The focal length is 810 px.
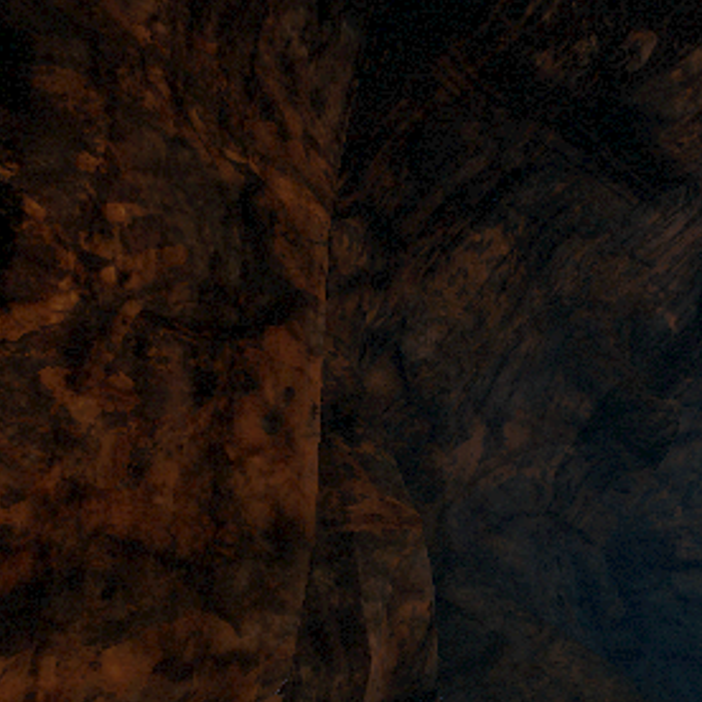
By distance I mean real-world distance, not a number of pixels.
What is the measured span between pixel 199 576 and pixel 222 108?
1.12 meters

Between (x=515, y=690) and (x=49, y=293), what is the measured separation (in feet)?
15.4

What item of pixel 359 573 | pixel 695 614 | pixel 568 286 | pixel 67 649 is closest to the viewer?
pixel 67 649

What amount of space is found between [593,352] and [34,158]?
18.4ft

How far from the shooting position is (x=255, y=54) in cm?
225

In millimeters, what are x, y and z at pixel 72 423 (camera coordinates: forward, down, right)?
(1699, 154, -526)

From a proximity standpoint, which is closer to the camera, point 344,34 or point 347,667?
point 344,34

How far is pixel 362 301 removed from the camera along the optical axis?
422cm

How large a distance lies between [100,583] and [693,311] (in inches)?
230

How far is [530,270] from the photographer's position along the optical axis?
5161 millimetres

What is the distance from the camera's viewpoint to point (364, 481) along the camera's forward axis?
355 cm

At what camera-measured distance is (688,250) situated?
5.95 m

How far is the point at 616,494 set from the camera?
7.28 m

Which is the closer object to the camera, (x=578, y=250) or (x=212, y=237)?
(x=212, y=237)

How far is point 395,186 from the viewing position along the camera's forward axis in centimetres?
406

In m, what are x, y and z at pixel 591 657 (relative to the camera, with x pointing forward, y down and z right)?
(5.76, 2.34, 1.83)

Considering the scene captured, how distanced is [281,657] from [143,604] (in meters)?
0.41

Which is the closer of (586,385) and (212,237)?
(212,237)

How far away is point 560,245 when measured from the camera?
5184mm

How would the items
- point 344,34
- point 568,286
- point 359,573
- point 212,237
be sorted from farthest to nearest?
point 568,286
point 359,573
point 344,34
point 212,237

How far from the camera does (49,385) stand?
168 centimetres

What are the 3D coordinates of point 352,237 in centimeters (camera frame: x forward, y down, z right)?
(401, -51, 4)

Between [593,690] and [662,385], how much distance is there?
2697 mm
